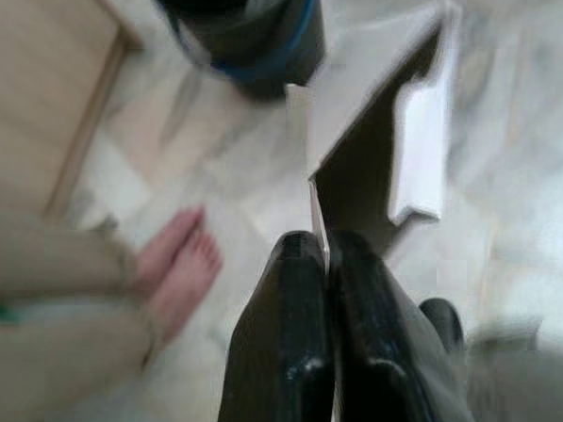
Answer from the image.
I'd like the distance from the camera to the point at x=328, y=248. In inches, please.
3.2 in.
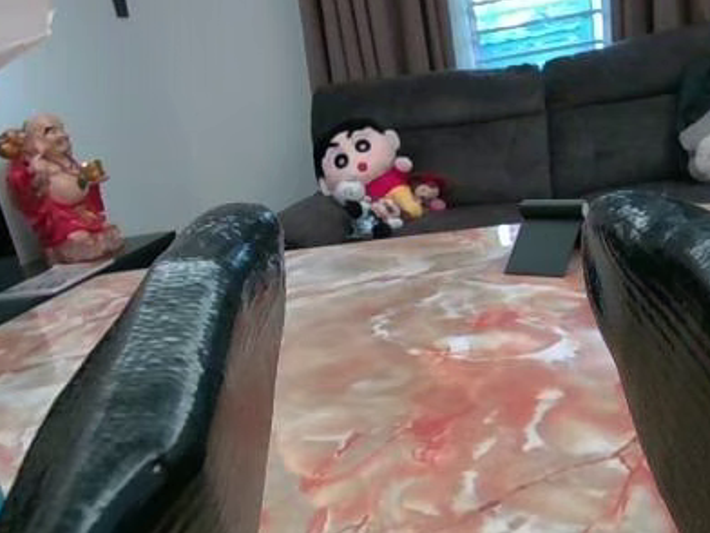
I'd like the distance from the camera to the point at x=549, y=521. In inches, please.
13.3 in.
